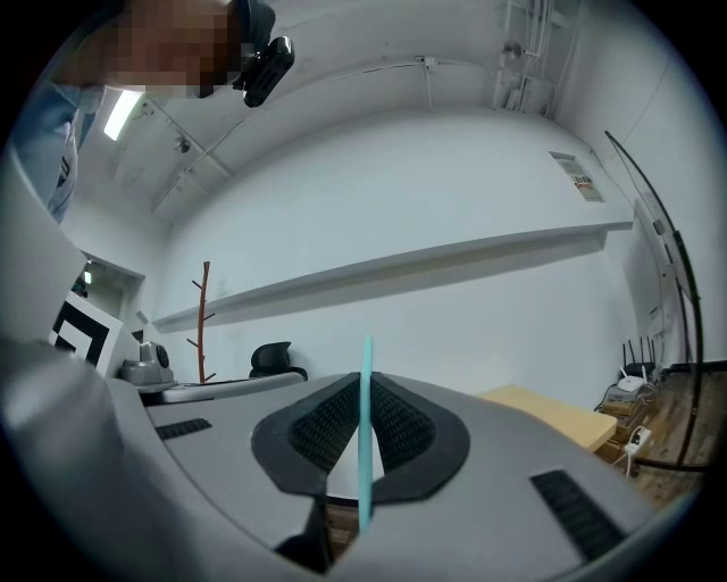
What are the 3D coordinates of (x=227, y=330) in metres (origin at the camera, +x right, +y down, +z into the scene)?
(-1.088, 0.332, 1.125)

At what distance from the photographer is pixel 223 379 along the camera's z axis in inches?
40.08

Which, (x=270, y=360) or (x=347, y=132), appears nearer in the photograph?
(x=270, y=360)

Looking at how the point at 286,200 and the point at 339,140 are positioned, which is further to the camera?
the point at 339,140

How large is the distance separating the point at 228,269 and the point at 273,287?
467 mm

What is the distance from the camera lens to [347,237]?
2.988ft

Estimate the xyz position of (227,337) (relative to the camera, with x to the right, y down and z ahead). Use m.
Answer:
(-1.078, 0.383, 1.107)

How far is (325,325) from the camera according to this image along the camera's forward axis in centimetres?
96.7

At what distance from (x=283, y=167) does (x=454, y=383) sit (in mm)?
2067

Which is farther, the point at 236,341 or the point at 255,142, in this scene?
the point at 255,142

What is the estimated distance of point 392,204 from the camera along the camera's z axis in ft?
2.998

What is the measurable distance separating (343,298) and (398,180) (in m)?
0.807

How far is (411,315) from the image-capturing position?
0.882m

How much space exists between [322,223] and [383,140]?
903 mm

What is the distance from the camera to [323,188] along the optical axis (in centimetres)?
107.6

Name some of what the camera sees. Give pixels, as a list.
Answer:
- straw (367, 432)

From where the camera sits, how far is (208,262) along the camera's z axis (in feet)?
3.149

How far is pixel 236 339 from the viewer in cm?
108.0
